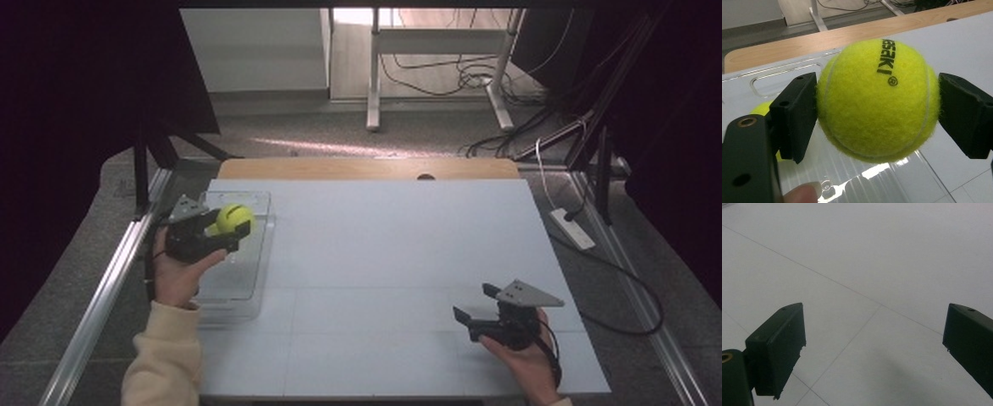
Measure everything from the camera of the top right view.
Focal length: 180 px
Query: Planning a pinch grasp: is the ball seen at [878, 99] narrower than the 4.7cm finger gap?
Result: no
